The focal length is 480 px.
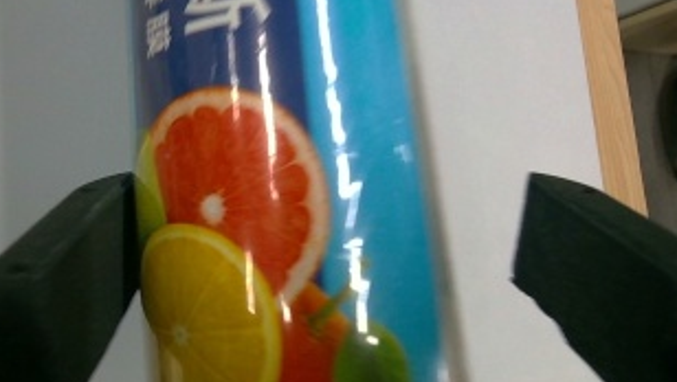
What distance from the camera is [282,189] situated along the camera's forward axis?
0.074m

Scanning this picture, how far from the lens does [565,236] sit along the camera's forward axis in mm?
87

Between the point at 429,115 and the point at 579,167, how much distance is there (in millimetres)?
147

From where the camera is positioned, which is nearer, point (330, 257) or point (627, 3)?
point (330, 257)

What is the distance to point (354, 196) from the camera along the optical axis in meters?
0.077

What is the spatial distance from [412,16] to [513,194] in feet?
0.450

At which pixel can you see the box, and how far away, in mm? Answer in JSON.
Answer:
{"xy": [286, 178], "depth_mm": 75}

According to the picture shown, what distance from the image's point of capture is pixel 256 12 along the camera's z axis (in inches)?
3.17

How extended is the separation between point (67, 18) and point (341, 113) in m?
0.182

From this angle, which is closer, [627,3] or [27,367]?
[27,367]

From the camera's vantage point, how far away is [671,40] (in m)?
1.422

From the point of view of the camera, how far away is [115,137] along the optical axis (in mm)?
205

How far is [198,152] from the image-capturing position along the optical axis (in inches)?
2.98

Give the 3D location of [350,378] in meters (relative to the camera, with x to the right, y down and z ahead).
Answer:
(0.002, 0.028, 0.074)

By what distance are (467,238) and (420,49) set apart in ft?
0.402

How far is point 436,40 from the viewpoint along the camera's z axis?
314mm

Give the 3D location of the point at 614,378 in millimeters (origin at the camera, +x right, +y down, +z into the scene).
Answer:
(42, 29, 80)

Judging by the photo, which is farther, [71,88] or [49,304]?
[71,88]
